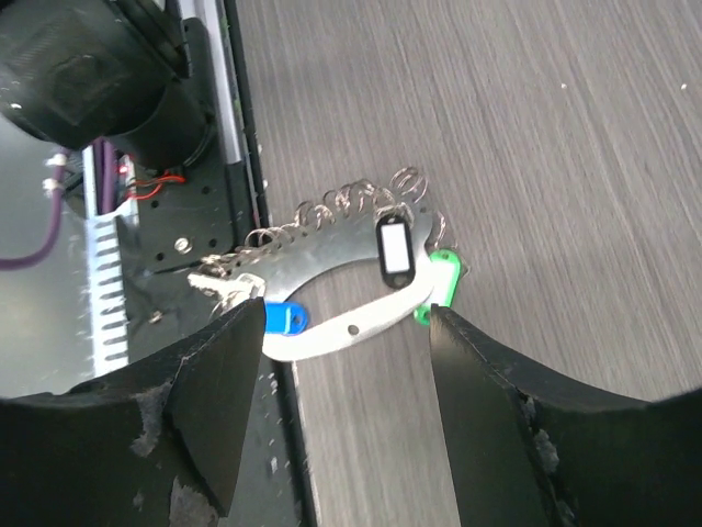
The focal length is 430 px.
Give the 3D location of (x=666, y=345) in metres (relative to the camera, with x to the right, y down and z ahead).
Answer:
(0.181, 0.047, 0.245)

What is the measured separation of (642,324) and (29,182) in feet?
1.47

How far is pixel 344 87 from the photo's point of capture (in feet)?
1.03

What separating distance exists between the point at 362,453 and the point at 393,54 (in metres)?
0.27

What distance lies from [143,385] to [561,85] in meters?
0.31

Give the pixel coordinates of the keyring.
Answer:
(362, 259)

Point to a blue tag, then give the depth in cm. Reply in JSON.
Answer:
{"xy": [283, 318], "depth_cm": 27.6}

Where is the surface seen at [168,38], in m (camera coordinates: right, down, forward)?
(-0.094, -0.114, 0.217)

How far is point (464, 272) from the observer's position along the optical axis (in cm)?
27.2

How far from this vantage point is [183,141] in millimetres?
285

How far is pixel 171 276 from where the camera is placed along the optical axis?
0.978ft

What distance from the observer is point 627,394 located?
24.3 centimetres

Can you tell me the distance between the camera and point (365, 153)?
0.30m

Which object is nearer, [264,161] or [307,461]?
[307,461]

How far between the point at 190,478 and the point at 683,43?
366 millimetres

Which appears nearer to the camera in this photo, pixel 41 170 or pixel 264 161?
pixel 264 161

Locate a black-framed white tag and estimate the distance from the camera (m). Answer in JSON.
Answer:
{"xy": [394, 250], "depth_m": 0.269}

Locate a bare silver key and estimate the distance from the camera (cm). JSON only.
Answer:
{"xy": [225, 286], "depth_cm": 28.7}

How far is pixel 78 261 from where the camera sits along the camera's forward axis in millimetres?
316

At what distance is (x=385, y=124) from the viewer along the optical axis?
11.86 inches

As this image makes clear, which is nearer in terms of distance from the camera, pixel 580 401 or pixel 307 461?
pixel 580 401

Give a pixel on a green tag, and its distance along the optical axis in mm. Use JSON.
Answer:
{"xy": [442, 288], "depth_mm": 266}
